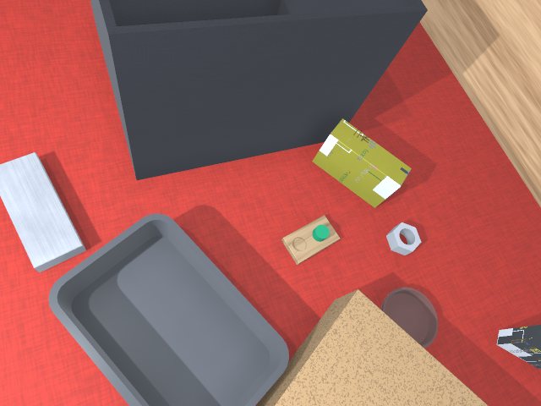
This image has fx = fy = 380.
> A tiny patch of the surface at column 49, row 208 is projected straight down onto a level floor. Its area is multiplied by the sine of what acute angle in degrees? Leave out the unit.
90
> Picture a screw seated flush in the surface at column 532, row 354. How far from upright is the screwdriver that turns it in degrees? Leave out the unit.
90
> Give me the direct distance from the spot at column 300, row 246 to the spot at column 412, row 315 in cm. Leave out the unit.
17.6
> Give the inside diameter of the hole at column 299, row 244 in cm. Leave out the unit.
2.0
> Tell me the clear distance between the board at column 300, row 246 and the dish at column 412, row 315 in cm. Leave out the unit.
9.6
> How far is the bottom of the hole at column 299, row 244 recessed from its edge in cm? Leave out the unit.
0.3
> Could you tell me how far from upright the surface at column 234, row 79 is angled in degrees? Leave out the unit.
0
